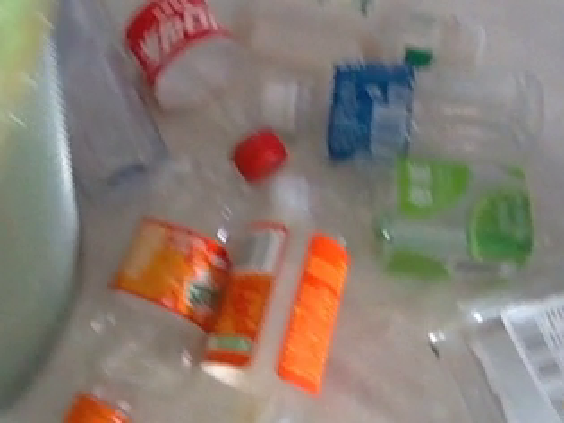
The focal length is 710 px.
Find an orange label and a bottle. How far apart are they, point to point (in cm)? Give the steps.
Orange label: pixel (176, 267), depth: about 35.0 cm
Bottle: pixel (156, 319), depth: about 34.4 cm
Gap across the image: about 2.6 cm
Depth gap = 35.0 - 34.4 = 0.6 cm
Total distance = sqrt(gap across the image^2 + depth gap^2) = sqrt(2.6^2 + 0.6^2) = 2.7 cm
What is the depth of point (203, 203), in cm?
36.7
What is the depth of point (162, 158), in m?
0.406
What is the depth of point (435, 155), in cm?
40.1
